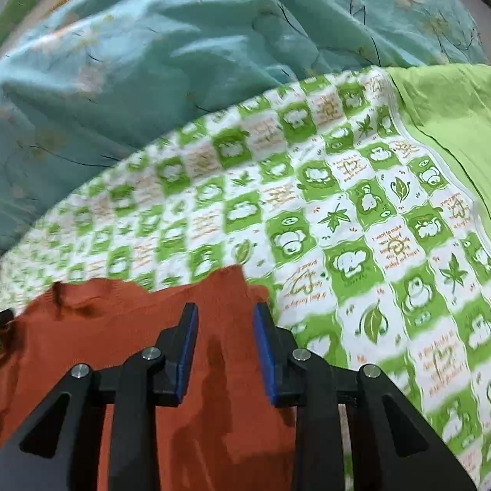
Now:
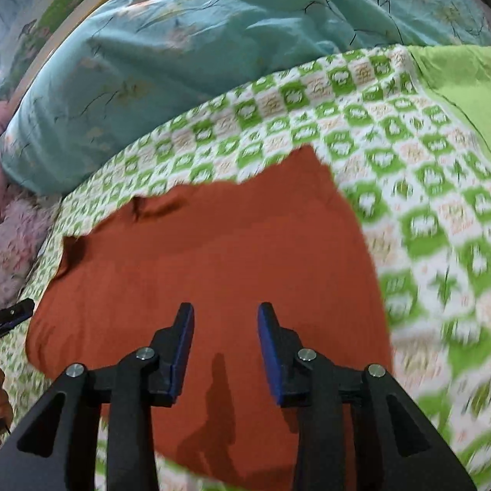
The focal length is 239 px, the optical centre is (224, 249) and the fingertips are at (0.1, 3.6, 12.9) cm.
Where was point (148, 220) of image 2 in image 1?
[71, 314]
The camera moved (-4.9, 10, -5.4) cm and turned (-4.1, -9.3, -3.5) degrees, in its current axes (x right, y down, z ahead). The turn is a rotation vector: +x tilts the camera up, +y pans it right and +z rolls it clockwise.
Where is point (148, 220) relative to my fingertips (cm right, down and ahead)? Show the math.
Same point in image 1: (71, 314)
Lens distortion: too large to triangulate
Estimated depth ~ 33.5 cm
Right of the camera ~ -11.2 cm
Down from the camera ~ -4.3 cm
From the fingertips = (right, down, depth) - fingertips = (-11.2, -4.3, 33.5) - (0.1, 3.6, 12.9) = (-11.3, -7.9, 20.6) cm
Would the fingertips close on that exact spot? no
